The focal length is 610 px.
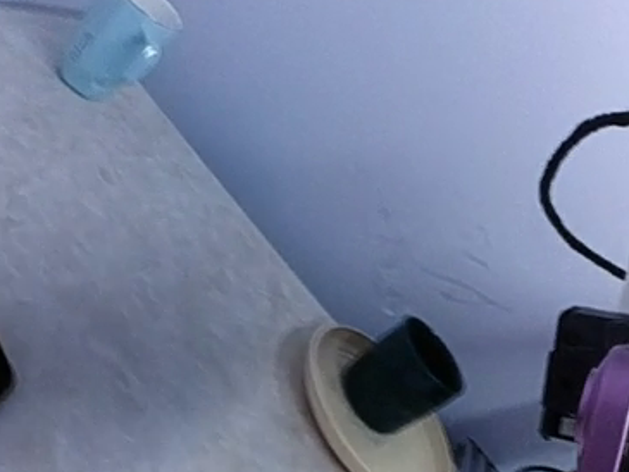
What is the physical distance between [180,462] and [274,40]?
0.519 meters

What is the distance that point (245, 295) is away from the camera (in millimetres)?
558

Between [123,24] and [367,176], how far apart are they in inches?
12.95

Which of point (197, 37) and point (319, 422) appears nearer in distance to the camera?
point (319, 422)

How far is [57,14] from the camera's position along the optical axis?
630 millimetres

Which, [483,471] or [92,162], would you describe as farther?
[483,471]

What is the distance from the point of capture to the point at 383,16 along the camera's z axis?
667 mm

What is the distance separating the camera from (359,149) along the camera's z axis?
704 millimetres

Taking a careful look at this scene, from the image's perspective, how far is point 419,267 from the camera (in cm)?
70.6

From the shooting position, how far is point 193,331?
46.4cm

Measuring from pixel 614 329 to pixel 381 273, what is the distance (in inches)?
19.19

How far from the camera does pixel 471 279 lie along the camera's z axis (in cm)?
68.9

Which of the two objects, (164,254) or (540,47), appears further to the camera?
(540,47)

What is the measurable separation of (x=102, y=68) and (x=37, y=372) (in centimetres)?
31.9

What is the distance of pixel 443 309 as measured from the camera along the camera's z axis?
0.705 meters

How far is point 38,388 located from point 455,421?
1.799 feet

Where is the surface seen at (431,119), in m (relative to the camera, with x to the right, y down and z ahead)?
(0.131, -0.132, 0.671)

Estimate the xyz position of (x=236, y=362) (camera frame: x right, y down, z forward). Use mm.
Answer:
(-63, 101, 479)

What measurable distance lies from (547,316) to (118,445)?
0.514 metres

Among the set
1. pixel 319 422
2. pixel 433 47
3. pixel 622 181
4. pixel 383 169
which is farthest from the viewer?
pixel 383 169

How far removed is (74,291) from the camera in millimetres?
390

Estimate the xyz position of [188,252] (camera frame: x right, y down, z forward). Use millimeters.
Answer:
(-111, 14, 533)

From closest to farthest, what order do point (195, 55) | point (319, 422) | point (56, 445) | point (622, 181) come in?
point (56, 445) < point (319, 422) < point (622, 181) < point (195, 55)
